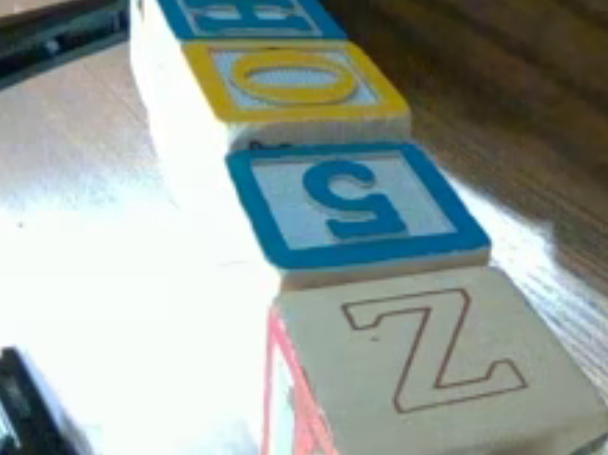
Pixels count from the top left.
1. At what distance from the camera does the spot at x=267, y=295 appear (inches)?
Looks like 4.5 in.
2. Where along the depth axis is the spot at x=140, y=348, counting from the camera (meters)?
I'd estimate 0.371 m.
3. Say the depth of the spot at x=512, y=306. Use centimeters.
11.0 cm, roughly.
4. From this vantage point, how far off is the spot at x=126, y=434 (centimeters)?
Maybe 41.6 cm.
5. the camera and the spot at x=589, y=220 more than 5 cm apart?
Yes
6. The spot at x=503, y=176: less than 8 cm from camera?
No
